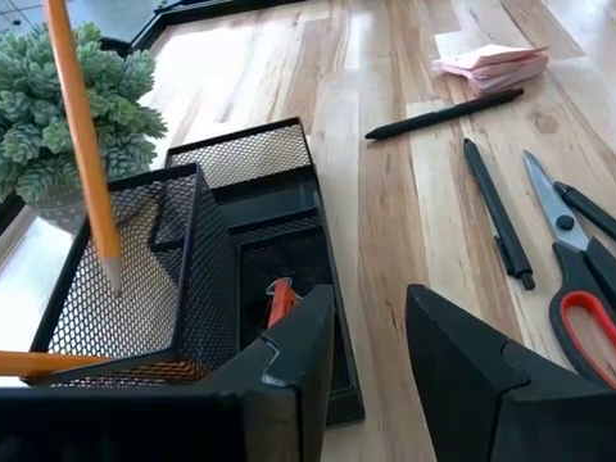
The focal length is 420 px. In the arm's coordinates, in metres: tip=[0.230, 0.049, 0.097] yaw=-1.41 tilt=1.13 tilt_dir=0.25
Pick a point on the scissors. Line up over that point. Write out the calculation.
Scissors: at (599, 282)
Going straight down, the gripper lands at: (409, 448)
Error right in the picture ≈ 0.115 m
Error up in the picture ≈ 0.077 m
Picture right, in the arm's axes = (cos(yaw), sin(yaw)) = (cos(-1.41), sin(-1.41)) = (0.160, -0.987)
Picture up, in the arm's axes = (-sin(yaw), cos(yaw)) = (0.987, 0.160)
Move = error right × picture right + error up × picture up = 0.115 × (0.160, -0.987) + 0.077 × (0.987, 0.160) = (0.094, -0.101) m
New position = tip + move = (0.230, 0.049) + (0.094, -0.101) = (0.324, -0.052) m
Length of the move = √(0.094² + (-0.101)²) = 0.138 m
Lined up before the move (within 0.02 m)? 0.138 ≥ 0.02, so no
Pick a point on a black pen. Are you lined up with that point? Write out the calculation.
Black pen: at (508, 244)
Going straight down, the gripper lands at: (409, 448)
Error right in the picture ≈ 0.073 m
Error up in the picture ≈ 0.108 m
Picture right, in the arm's axes = (cos(yaw), sin(yaw)) = (cos(-1.41), sin(-1.41)) = (0.160, -0.987)
Picture up, in the arm's axes = (-sin(yaw), cos(yaw)) = (0.987, 0.160)
Move = error right × picture right + error up × picture up = 0.073 × (0.160, -0.987) + 0.108 × (0.987, 0.160) = (0.118, -0.055) m
New position = tip + move = (0.230, 0.049) + (0.118, -0.055) = (0.348, -0.006) m
Length of the move = √(0.118² + (-0.055)²) = 0.130 m
Lined up (within 0.02 m)? 0.130 ≥ 0.02, so no
